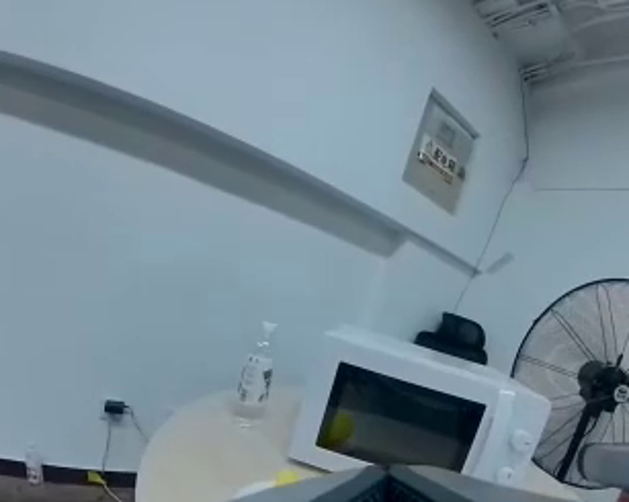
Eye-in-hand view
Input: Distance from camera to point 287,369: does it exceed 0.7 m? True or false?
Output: true
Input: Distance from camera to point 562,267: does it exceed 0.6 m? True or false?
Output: true
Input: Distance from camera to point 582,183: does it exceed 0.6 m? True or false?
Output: true
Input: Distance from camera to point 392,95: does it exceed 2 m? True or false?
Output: false
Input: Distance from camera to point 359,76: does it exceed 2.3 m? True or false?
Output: false
